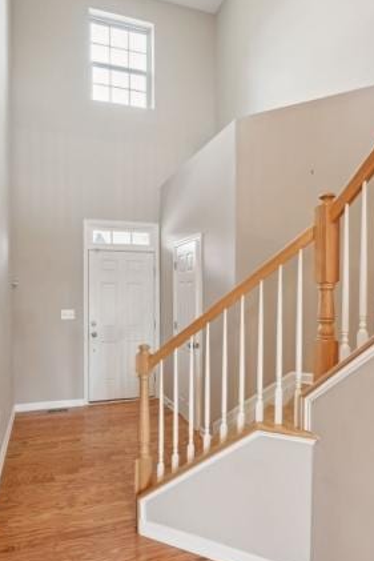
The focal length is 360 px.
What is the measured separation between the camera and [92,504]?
2.53m

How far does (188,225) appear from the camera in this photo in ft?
13.6

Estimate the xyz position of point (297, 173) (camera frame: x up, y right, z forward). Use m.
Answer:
(0.89, 0.91, 3.12)

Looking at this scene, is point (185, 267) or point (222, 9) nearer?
point (185, 267)

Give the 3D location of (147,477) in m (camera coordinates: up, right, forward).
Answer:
(-1.27, -0.26, 2.31)

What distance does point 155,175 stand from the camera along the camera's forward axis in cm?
509

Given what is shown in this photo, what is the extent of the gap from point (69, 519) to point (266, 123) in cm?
337

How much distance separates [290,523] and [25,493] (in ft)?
6.31

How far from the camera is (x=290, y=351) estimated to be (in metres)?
3.04

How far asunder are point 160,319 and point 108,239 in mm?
1298

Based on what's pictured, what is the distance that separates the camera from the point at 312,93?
3603mm

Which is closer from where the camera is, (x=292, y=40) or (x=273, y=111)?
(x=273, y=111)

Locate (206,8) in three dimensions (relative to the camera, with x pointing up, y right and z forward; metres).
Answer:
(3.86, 0.27, 5.28)

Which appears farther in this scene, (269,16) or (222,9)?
(222,9)

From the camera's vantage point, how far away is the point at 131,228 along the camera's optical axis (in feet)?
16.3

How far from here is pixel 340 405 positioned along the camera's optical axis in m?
1.73

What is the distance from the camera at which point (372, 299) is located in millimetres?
2709

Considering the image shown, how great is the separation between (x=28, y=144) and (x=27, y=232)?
3.58 feet

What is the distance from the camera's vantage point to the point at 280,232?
3153 millimetres

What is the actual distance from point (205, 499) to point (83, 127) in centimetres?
446

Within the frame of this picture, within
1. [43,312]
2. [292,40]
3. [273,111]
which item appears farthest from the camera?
[43,312]

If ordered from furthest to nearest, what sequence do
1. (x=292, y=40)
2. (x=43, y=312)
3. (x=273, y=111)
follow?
(x=43, y=312) → (x=292, y=40) → (x=273, y=111)

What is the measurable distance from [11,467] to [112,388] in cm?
185
